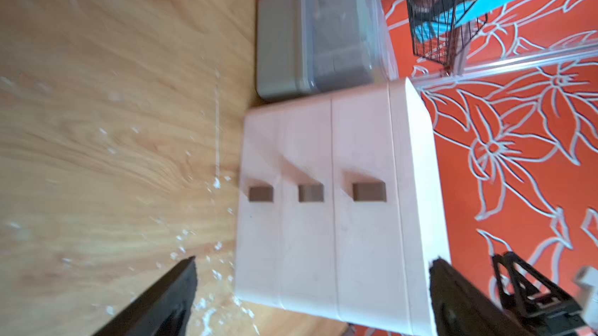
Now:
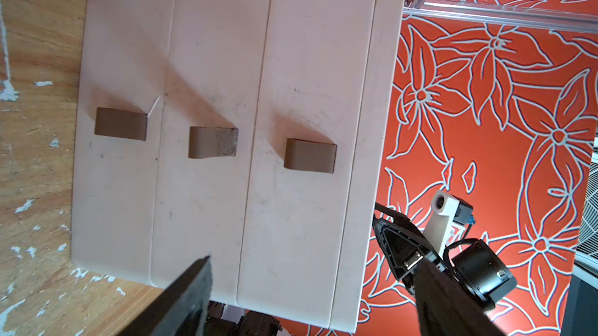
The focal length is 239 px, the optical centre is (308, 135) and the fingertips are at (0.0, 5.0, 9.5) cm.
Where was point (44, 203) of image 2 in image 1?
[224, 246]
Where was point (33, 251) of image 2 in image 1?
[220, 276]
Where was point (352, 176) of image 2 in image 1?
[399, 201]
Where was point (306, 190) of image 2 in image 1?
[371, 216]
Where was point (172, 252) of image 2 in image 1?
[293, 275]
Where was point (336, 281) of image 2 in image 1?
[407, 285]
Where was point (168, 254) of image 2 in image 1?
[290, 277]
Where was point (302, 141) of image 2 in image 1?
[362, 183]
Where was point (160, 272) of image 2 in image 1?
[286, 294]
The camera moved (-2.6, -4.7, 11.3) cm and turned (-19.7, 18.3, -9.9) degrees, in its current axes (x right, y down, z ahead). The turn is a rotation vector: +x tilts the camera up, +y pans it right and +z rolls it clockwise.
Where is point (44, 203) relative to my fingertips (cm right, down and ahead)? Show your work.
In image 1: (224, 246)
Lens distortion: small
With the camera's turn undone = (224, 246) rotated by (19.7, -18.3, 9.9) degrees = (123, 144)
Parallax in x = 123 - 44 = 79 px
Pixels from centre = 123 - 308 = -185 px
Depth = (focal length × move right - pixels from centre × move ahead) / parallax = (239 × (-2.6) - (-185) × 11.3) / 79 = (-621.4 - (-2090.5)) / 79 = 1469.1 / 79 = 18.6 cm
Right of the camera ≈ -20.7 cm
Down from the camera ≈ 5.0 cm
Offset = (right, down, depth) - fingertips = (-20.7, 5.0, 18.6) - (0.0, 5.0, 9.5) = (-20.7, 0.0, 9.1) cm
Between the fingers? no
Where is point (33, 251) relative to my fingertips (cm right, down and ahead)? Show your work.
In image 1: (220, 276)
Lens distortion: small
With the camera's turn undone = (220, 276) rotated by (19.7, -18.3, 9.9) degrees = (119, 173)
Parallax in x = 119 - 33 = 86 px
Pixels from centre = 119 - 308 = -189 px
Depth = (focal length × move right - pixels from centre × move ahead) / parallax = (239 × (-2.6) - (-189) × 11.3) / 86 = (-621.4 - (-2135.7)) / 86 = 1514.3 / 86 = 17.6 cm
Right of the camera ≈ -20.4 cm
Down from the camera ≈ 8.1 cm
Offset = (right, down, depth) - fingertips = (-20.4, 8.1, 17.6) - (0.0, 5.0, 9.5) = (-20.4, 3.1, 8.1) cm
Between the fingers? no
